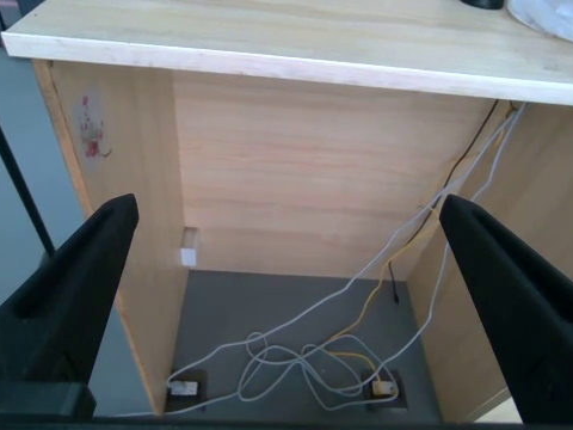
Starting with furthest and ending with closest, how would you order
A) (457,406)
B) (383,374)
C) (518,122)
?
1. (383,374)
2. (457,406)
3. (518,122)

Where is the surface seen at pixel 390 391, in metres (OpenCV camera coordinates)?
(0.297, 0.500, 1.154)

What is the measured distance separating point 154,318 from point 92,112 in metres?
0.528

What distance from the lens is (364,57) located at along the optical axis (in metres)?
0.349

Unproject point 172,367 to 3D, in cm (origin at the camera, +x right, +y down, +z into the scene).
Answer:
(-32.2, 43.3, 112.5)

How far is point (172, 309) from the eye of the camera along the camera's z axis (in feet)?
3.512

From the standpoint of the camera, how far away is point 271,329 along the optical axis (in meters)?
1.233

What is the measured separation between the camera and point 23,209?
1408 millimetres

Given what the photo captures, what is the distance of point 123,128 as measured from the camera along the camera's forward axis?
1.842ft

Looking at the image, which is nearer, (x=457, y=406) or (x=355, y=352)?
(x=457, y=406)

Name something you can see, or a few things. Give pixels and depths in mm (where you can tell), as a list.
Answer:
- worktop (276, 48): 344 mm
- cables (299, 357)

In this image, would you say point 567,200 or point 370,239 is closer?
point 567,200

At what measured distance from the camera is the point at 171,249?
38.80 inches

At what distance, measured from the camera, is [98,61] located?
0.333 meters

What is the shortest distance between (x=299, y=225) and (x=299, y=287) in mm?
251

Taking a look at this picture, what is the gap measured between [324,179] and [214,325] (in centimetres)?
55.3

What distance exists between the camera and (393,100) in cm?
92.8

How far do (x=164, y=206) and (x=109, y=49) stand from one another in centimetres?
56.7
